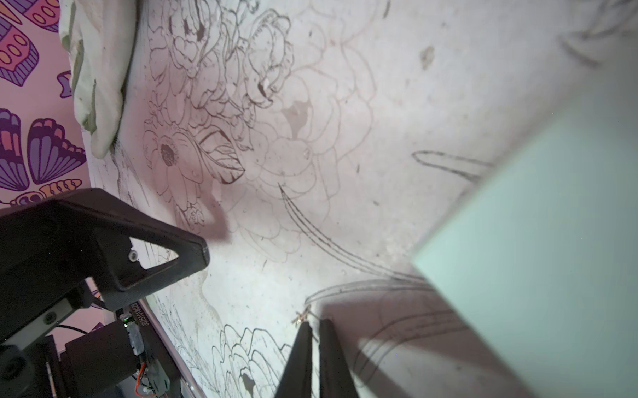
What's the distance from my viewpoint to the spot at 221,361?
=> roughly 0.171 m
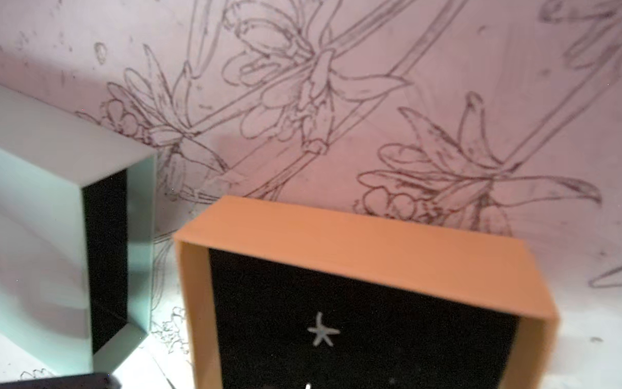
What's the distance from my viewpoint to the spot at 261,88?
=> roughly 0.104 m
